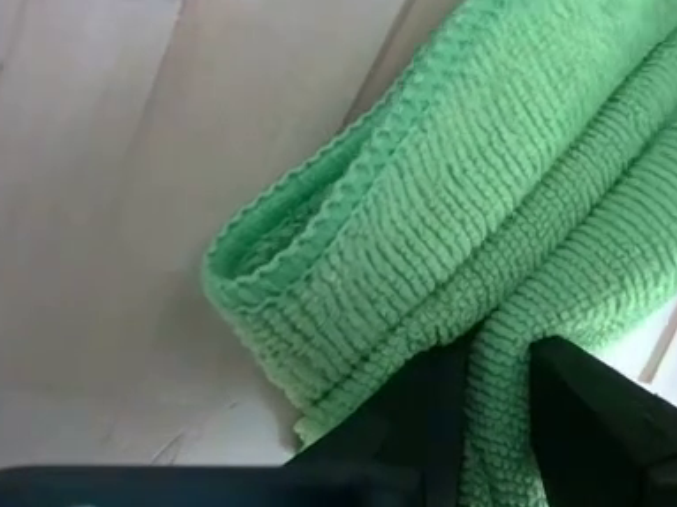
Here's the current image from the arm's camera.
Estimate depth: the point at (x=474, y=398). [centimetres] 9.9 centimetres
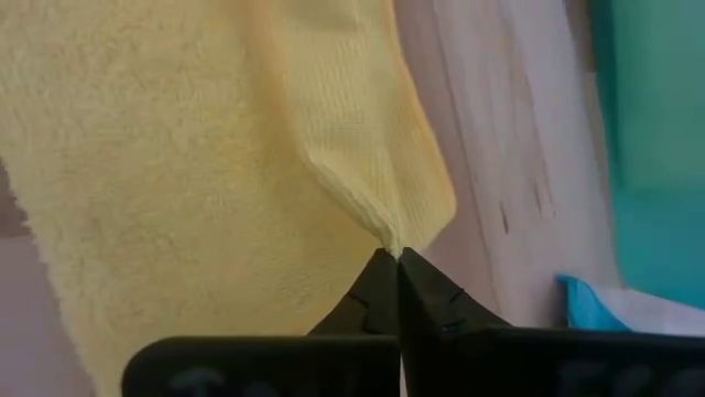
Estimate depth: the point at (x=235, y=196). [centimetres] 13.0 centimetres
